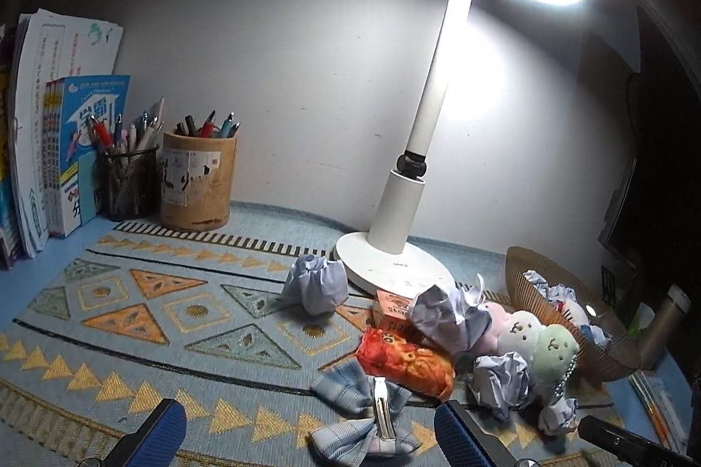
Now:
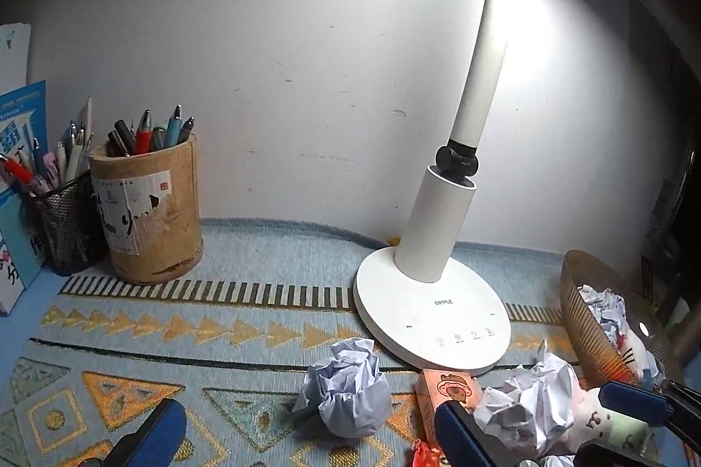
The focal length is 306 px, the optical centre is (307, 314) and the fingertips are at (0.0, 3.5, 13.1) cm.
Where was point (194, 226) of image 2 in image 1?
[227, 198]
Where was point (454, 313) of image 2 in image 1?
[408, 271]
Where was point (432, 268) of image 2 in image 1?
[393, 243]
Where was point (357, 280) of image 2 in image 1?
[337, 245]
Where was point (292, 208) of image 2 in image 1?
[296, 200]
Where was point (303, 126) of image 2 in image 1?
[310, 141]
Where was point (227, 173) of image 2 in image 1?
[253, 168]
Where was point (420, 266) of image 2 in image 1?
[384, 240]
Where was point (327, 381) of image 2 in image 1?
[307, 263]
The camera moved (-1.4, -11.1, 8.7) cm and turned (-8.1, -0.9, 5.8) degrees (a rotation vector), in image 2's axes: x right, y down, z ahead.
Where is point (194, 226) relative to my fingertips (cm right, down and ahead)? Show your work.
Same point in image 1: (227, 198)
Lens distortion: too large to triangulate
Depth by eye ≈ 25.5 cm
Right of the camera ≈ -10.2 cm
Down from the camera ≈ -8.0 cm
From the fingertips = (right, down, depth) - fingertips = (-10.2, -8.0, 25.5) - (0.0, 3.5, 13.1) = (-10.2, -11.5, 12.4) cm
Between the fingers? no
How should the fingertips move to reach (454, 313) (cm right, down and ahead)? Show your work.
Same point in image 1: (408, 271)
Lens distortion: small
With the camera's turn undone = (408, 271) rotated by (8.1, 0.9, -5.8) degrees = (410, 215)
Parallax in y = 215 - 313 = -98 px
Pixels from centre = 215 - 314 = -99 px
Depth = (focal length · move down - pixels from centre · move ahead) / parallax = (306 · (-11.1) - (-99) · 8.7) / (-98) = (-3396.6 - (-861.3)) / (-98) = -2535.3 / (-98) = 25.9 cm
Right of the camera ≈ 13.5 cm
Down from the camera ≈ -0.1 cm
From the fingertips = (right, down, depth) - fingertips = (13.5, -0.1, 25.9) - (0.0, 3.5, 13.1) = (13.5, -3.6, 12.8) cm
Between the fingers? no
